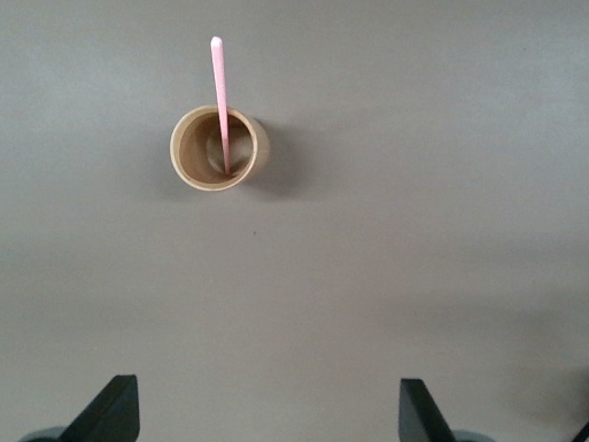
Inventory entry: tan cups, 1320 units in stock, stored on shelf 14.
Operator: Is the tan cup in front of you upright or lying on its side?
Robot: Upright
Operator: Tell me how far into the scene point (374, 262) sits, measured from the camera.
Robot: approx. 563 mm
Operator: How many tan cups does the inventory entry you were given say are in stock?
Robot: 1320 units
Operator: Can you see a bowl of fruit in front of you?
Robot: No, there is no bowl of fruit in view.
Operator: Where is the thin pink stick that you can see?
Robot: The pink stick is in the tan cup.
